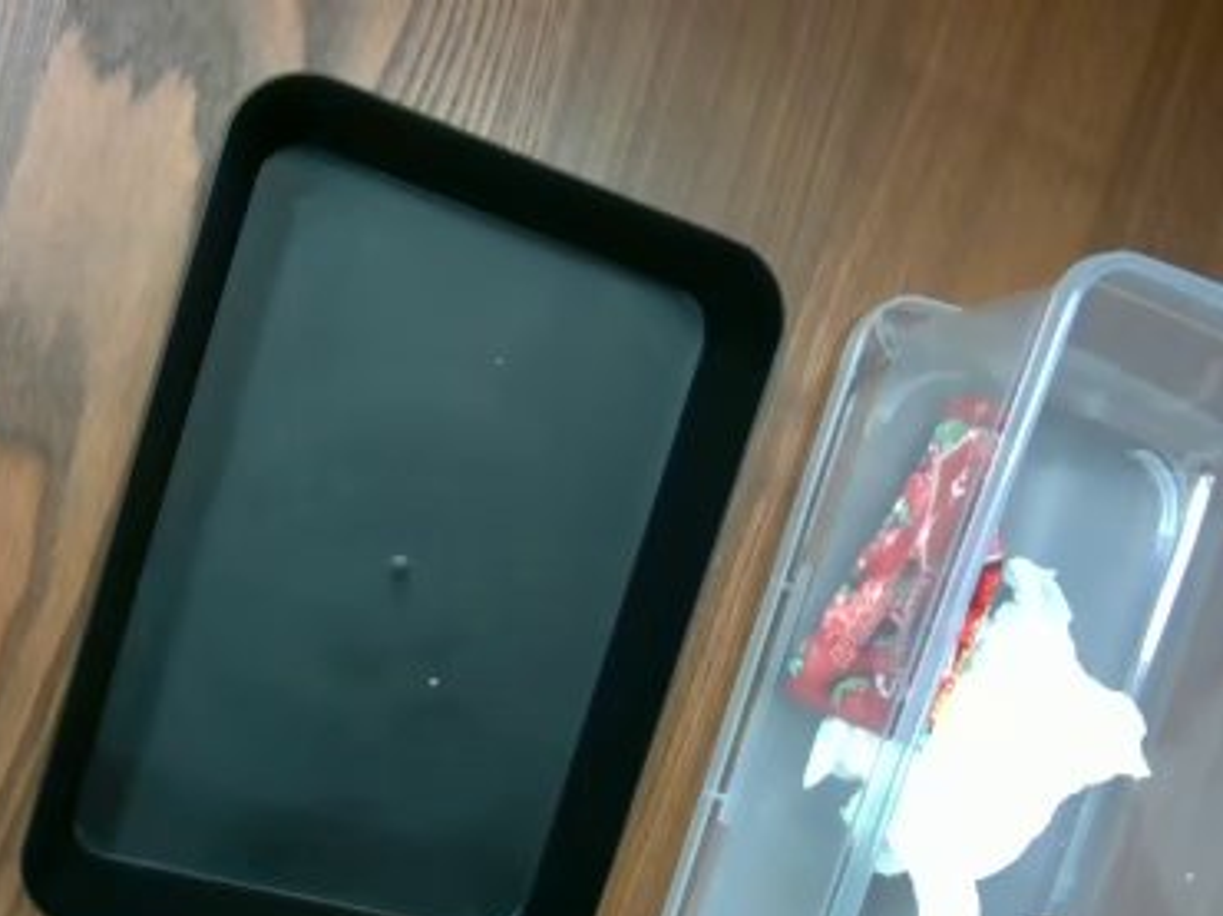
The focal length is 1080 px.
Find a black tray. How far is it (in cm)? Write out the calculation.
Position in the image: (388, 530)
Opposite edges: (126, 483), (678, 643)
Size in the image = sqrt((678 - 126)^2 + (643 - 483)^2) = 575 px
True size: about 20.2 cm
Depth = focal length * true size / size in the image = 1080 * 20.2 / 575 = 37.9 cm
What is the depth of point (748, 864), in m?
0.42
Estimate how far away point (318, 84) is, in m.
0.34
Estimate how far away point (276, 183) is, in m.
0.35
